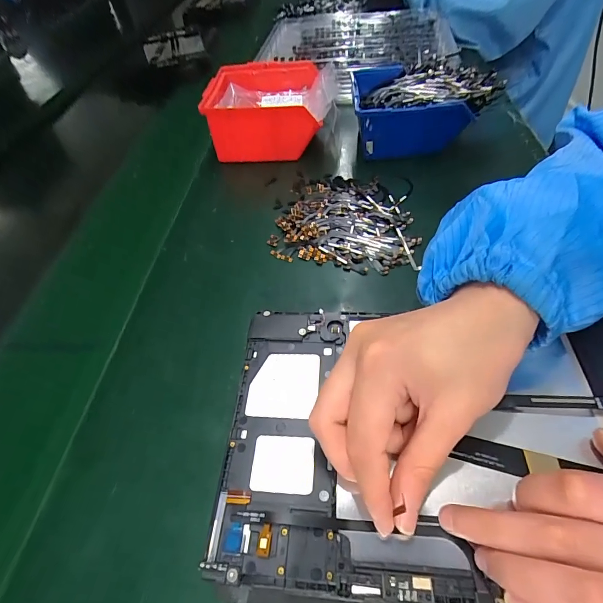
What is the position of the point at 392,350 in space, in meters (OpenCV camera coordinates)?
(0.039, 0.021, 0.155)

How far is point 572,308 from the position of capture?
181 mm

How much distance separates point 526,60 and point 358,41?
30.9 cm

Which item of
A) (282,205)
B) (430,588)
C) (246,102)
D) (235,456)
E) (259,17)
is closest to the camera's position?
(430,588)

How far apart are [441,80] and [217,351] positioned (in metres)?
0.351

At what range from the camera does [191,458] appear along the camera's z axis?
0.223m

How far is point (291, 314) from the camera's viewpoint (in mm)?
249

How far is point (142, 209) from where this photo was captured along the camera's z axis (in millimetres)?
687

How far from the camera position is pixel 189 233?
1.155 ft

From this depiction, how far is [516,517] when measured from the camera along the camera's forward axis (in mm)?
144

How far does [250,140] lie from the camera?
0.398m

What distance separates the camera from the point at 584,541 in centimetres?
12.8

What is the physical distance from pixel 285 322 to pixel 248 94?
0.334 meters

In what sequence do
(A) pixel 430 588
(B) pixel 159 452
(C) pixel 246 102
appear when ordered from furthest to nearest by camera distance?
1. (C) pixel 246 102
2. (B) pixel 159 452
3. (A) pixel 430 588

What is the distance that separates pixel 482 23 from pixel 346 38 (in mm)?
203

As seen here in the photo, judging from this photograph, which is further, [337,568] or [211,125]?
[211,125]

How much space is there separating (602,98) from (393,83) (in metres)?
0.642

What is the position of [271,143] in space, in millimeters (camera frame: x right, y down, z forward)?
(-34, -176, 401)

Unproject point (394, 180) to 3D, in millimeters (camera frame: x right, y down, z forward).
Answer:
(100, -129, 384)

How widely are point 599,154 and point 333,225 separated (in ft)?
0.648

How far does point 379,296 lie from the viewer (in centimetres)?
28.9

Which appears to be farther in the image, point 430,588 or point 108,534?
point 108,534

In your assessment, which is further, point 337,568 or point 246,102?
point 246,102
